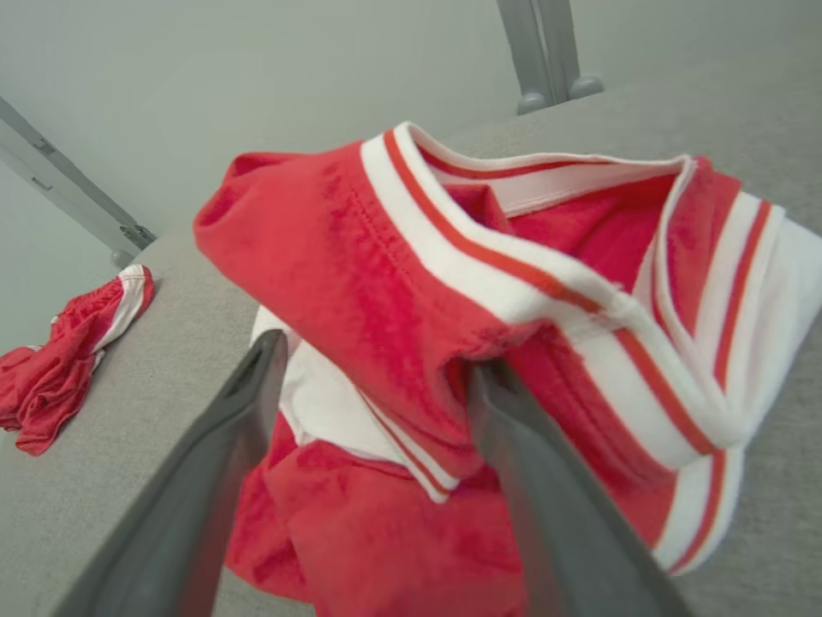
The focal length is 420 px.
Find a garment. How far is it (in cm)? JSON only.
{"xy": [31, 395], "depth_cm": 35.1}
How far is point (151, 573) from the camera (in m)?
0.06
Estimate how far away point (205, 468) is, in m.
0.07
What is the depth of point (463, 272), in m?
0.10
